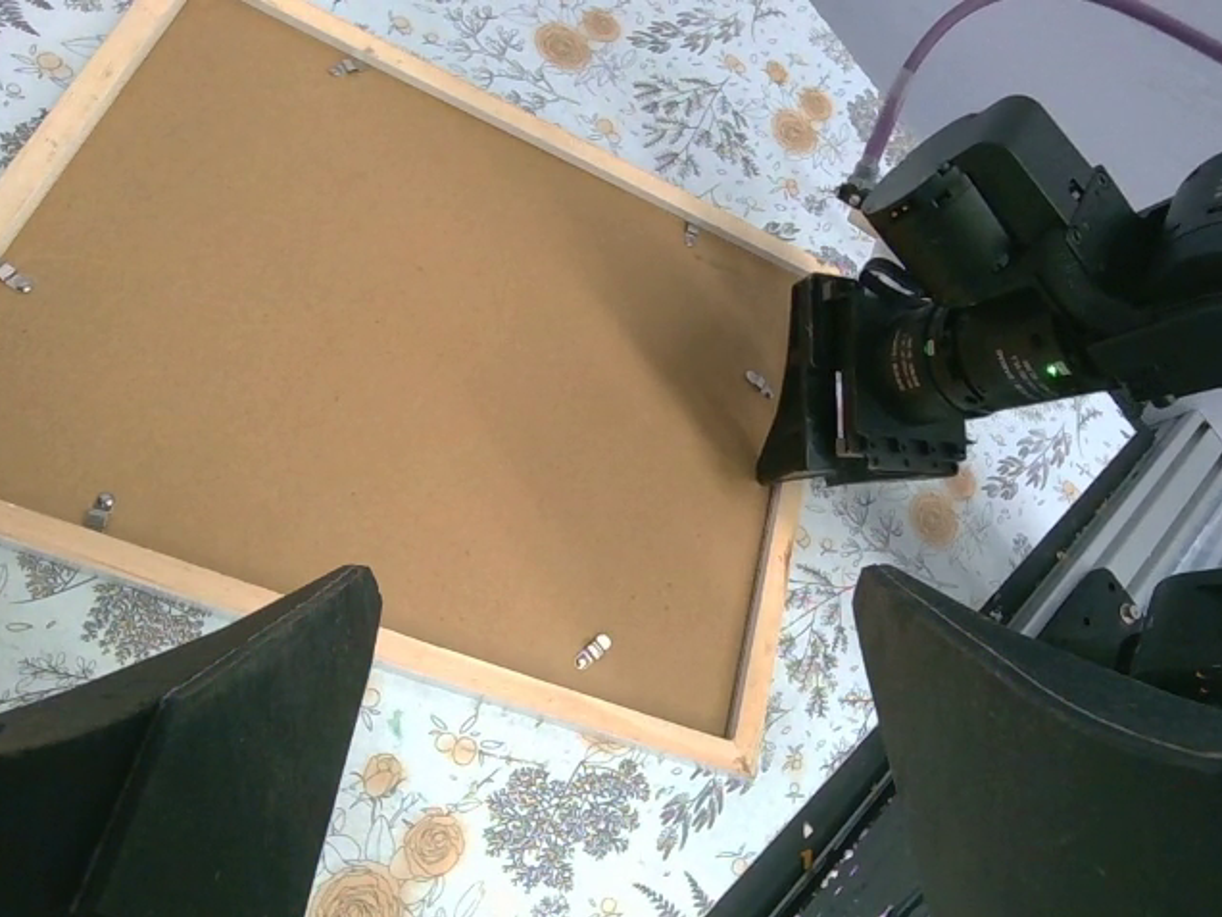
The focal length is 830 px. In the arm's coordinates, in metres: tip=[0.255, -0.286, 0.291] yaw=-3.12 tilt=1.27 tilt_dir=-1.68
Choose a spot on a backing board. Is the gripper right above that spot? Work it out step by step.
Backing board: pixel (381, 350)
Going straight down, the gripper lands at: (403, 710)
Gap right in the image ≈ -0.031 m
Gap up in the image ≈ 0.183 m
Image right, in the arm's axes = (cos(yaw), sin(yaw)) = (cos(-3.12), sin(-3.12)) = (-1.000, -0.022)
Image up, in the arm's axes = (-sin(yaw), cos(yaw)) = (0.022, -1.000)
Move = gap right * image right + gap up * image up = -0.031 * (-1.000, -0.022) + 0.183 * (0.022, -1.000) = (0.035, -0.182) m
New position = tip + move = (0.255, -0.286) + (0.035, -0.182) = (0.290, -0.468) m
Distance to move = sqrt(0.035^2 + (-0.182)^2) = 0.185 m
Lined up (within 0.02 m)? 0.185 >= 0.02, so no
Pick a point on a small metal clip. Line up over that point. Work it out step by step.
Small metal clip: pixel (2, 270)
Going straight down, the gripper lands at: (403, 710)
Gap right in the image ≈ -0.205 m
Gap up in the image ≈ 0.190 m
Image right, in the arm's axes = (cos(yaw), sin(yaw)) = (cos(-3.12), sin(-3.12)) = (-1.000, -0.022)
Image up, in the arm's axes = (-sin(yaw), cos(yaw)) = (0.022, -1.000)
Move = gap right * image right + gap up * image up = -0.205 * (-1.000, -0.022) + 0.190 * (0.022, -1.000) = (0.209, -0.185) m
New position = tip + move = (0.255, -0.286) + (0.209, -0.185) = (0.464, -0.471) m
Distance to move = sqrt(0.209^2 + (-0.185)^2) = 0.279 m
Lined up before moving (within 0.02 m)? 0.279 >= 0.02, so no
